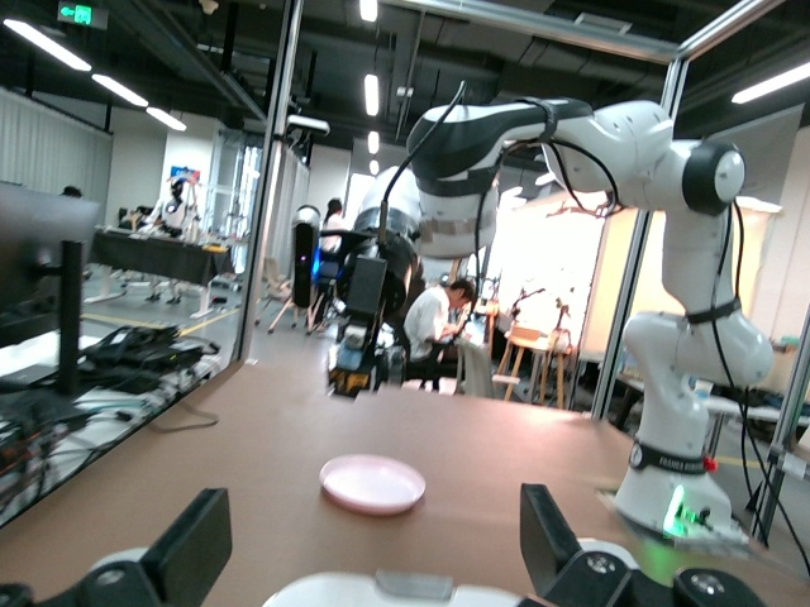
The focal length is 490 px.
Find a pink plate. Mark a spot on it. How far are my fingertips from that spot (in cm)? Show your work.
Where the fingertips would meet: pixel (378, 494), depth ≈ 16.4 cm
Pink plate: pixel (367, 483), depth ≈ 86.5 cm
Ahead = object depth − fingertip depth = 86.5 − 16.4 = 70.1 cm
Right of the fingertips ≈ -6.3 cm
Down from the fingertips ≈ 24.7 cm
Total distance = √(ahead² + right² + down²) = √(70.1² + (-6.3)² + 24.7²) = 74.6 cm
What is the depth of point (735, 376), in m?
0.781
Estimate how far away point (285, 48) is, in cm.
133.4
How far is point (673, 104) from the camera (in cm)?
149.5
